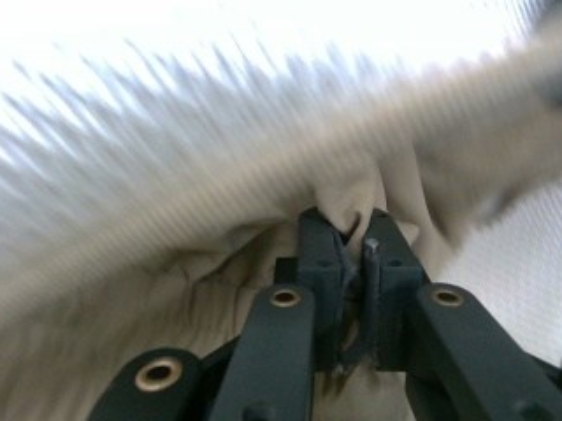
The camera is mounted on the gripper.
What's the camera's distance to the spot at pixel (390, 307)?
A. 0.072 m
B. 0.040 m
A.
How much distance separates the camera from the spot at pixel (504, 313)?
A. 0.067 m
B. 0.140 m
B.
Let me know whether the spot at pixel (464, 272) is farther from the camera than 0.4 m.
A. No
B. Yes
A.
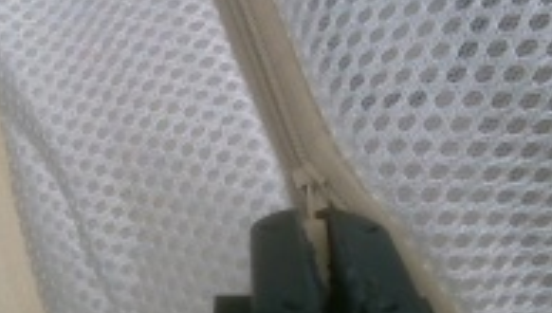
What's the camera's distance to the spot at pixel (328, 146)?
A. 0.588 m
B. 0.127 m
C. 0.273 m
B.
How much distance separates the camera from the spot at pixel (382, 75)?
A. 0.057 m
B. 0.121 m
B.
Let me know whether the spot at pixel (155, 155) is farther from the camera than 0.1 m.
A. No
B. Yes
B.
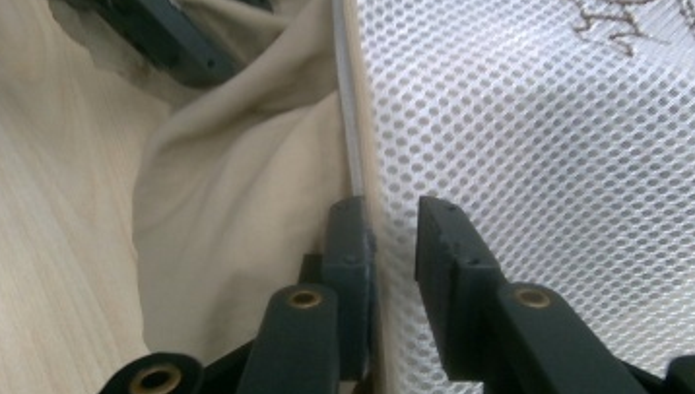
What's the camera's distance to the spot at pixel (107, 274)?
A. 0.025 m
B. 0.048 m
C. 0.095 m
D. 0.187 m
D.
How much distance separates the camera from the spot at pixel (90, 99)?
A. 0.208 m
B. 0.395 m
A.
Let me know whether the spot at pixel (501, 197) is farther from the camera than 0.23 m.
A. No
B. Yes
A.
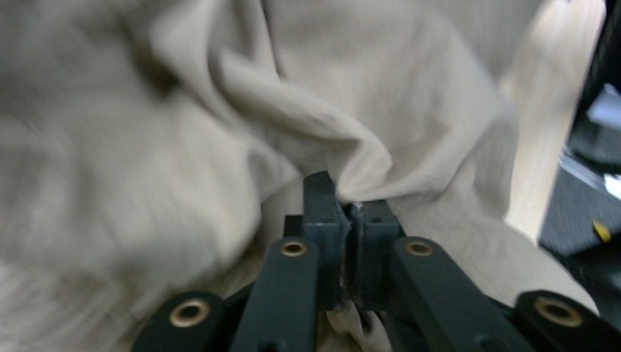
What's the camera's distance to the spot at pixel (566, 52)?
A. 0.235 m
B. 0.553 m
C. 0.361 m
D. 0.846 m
A.
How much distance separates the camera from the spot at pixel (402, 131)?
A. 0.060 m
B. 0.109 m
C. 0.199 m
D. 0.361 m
B.
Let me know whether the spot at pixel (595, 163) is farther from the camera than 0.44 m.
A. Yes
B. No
A.
